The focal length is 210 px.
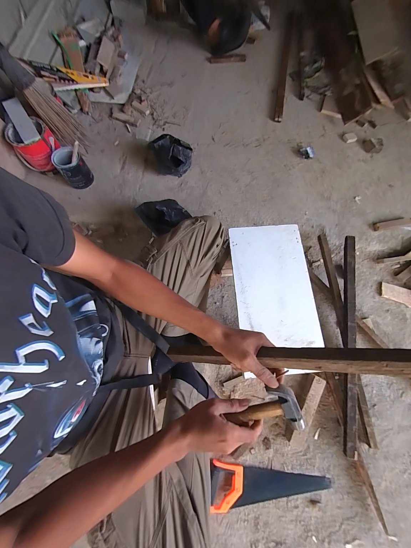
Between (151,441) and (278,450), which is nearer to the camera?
(151,441)

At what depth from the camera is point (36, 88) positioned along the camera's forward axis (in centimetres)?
77.1

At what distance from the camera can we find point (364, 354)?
0.280 meters

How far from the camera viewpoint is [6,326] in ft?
0.668

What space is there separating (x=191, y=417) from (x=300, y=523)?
0.697m

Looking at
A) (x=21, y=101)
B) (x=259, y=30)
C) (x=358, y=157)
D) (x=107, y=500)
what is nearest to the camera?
(x=107, y=500)

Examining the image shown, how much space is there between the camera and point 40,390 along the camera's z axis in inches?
9.77

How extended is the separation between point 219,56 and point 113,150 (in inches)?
34.68

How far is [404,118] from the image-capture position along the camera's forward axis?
1.124 meters

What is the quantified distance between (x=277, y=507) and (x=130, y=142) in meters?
1.557

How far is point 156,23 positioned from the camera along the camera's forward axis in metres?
1.201

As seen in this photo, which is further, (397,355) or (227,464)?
(227,464)

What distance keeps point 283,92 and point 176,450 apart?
1.583 metres

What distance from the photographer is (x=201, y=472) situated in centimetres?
45.9

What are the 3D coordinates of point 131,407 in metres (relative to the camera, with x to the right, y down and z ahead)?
(-0.155, 0.279, 0.429)

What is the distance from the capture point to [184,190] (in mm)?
935

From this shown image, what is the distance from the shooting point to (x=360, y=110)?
114.9 centimetres

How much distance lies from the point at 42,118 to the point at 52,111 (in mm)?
59

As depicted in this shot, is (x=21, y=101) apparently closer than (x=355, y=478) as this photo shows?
No

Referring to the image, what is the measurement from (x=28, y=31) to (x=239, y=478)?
6.338ft

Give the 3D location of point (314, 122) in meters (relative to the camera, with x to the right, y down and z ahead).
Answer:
(0.560, -0.781, 1.058)

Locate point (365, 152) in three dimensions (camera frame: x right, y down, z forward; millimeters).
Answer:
(804, -612, 1033)

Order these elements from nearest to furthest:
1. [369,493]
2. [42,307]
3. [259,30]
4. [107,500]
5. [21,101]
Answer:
[42,307] < [107,500] < [369,493] < [21,101] < [259,30]
